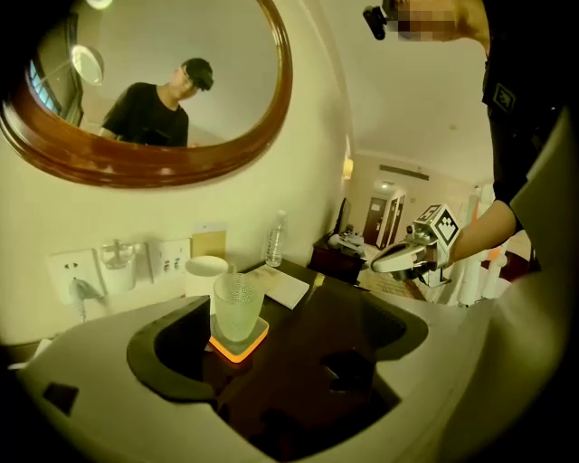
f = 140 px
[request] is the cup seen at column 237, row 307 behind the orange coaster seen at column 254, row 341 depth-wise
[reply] nope
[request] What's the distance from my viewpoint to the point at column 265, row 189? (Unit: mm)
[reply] ~465 mm
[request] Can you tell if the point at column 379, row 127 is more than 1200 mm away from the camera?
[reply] yep
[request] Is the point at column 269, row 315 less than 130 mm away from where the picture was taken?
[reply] nope
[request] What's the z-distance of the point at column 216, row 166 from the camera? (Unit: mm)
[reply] ~258 mm
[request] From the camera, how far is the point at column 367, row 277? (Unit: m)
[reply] ~2.192 m
